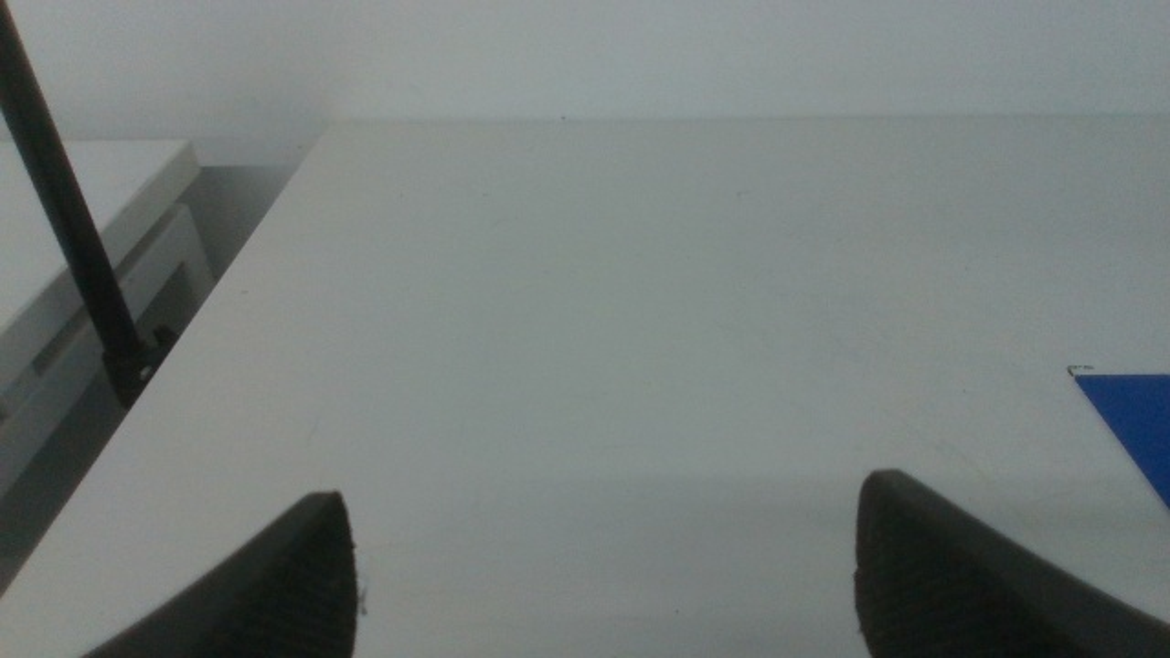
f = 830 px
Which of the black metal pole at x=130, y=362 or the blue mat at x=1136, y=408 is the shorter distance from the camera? the blue mat
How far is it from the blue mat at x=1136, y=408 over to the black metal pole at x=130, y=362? roughly 464 mm
